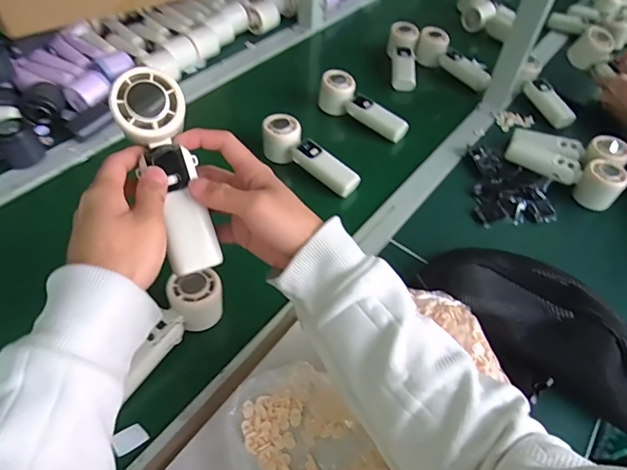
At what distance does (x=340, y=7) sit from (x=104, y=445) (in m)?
1.04

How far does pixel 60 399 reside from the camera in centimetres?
23.7

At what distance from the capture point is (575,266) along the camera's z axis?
1.958 ft

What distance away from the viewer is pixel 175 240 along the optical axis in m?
0.36

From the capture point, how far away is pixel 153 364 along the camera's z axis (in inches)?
17.65

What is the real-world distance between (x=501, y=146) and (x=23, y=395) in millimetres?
716

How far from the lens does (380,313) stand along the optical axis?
0.35m

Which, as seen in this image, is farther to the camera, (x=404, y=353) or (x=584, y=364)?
(x=584, y=364)

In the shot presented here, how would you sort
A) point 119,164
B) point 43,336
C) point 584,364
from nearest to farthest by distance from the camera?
1. point 43,336
2. point 119,164
3. point 584,364

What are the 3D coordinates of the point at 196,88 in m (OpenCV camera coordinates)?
(-0.215, -0.271, 0.818)

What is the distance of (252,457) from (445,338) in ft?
0.67

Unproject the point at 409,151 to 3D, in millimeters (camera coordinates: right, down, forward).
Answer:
(163, -143, 753)

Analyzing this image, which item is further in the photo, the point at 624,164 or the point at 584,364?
the point at 624,164

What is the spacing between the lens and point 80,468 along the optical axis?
0.24m

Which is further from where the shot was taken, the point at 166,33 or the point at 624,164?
the point at 166,33

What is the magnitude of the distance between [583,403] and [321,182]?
0.42 m

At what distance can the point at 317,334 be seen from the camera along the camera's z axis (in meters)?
0.37

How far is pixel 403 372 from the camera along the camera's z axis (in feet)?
1.12

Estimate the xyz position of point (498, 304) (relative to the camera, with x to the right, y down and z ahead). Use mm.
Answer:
(213, 80, 511)

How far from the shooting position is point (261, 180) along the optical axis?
364 mm

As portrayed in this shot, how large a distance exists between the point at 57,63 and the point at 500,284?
769 millimetres

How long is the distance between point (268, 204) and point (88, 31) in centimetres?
69.2

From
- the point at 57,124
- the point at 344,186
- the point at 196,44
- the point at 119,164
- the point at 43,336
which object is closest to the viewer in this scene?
the point at 43,336
